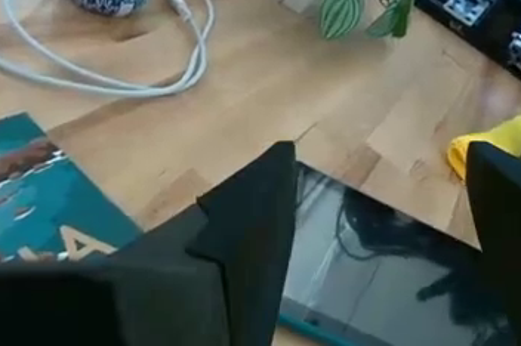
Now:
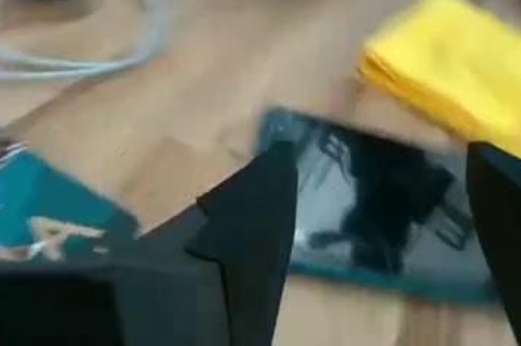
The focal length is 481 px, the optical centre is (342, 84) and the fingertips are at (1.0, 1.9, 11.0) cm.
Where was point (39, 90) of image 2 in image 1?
[85, 102]
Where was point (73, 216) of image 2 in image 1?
[98, 232]
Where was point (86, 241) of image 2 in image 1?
[104, 256]
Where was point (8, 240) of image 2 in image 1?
[36, 243]
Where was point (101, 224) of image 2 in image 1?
[122, 244]
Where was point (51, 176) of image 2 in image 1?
[85, 188]
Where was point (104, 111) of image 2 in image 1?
[141, 133]
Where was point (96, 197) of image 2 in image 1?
[122, 217]
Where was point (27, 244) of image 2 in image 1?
[53, 251]
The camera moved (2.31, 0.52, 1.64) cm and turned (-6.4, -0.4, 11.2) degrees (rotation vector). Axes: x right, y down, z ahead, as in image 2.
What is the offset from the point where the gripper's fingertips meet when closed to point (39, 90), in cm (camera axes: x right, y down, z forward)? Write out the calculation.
Match in image 1: (85, 102)
Lens distortion: small
With the camera's turn undone = (85, 102) rotated by (6.4, 0.4, -11.2) degrees = (93, 98)
Shift in x = 93 - 39 = 54 px
Pixels from centre = 93 - 342 = -249 px
Depth = (focal length * move right - pixels from centre * move ahead) / shift = (481 * 2.31 - (-249) * 1.64) / 54 = (1111.11 - (-408.36)) / 54 = 1519.47 / 54 = 28.1 cm
Right of the camera: about -17.9 cm
Down from the camera: about 0.4 cm
Offset = (right, down, depth) - fingertips = (-17.9, 0.4, 28.1) - (1.0, 1.9, 11.0) = (-18.9, -1.5, 17.1) cm
Between the fingers? no
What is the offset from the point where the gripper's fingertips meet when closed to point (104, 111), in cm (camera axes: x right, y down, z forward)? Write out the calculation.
Match in image 1: (141, 133)
Lens distortion: small
With the camera's turn undone = (141, 133) rotated by (6.4, 0.4, -11.2) degrees = (155, 117)
Shift in x = 155 - 104 = 51 px
Pixels from centre = 155 - 342 = -187 px
Depth = (focal length * move right - pixels from centre * move ahead) / shift = (481 * 2.31 - (-187) * 1.64) / 51 = (1111.11 - (-306.68)) / 51 = 1417.79 / 51 = 27.8 cm
Right of the camera = (x - centre x) * depth / focal length = (104 - 342) * 27.8 / 481 = -13.8 cm
Down from the camera = (y - centre y) * depth / focal length = (111 - 84) * 27.8 / 481 = 1.6 cm
Offset = (right, down, depth) - fingertips = (-13.8, 1.6, 27.8) - (1.0, 1.9, 11.0) = (-14.8, -0.3, 16.8) cm
Between the fingers? no
